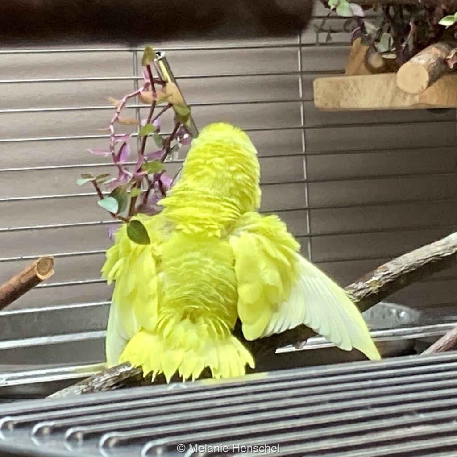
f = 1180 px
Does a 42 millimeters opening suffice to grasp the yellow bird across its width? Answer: nope
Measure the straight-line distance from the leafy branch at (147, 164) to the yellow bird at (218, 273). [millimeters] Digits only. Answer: 80
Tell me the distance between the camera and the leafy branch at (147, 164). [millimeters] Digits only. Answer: 519
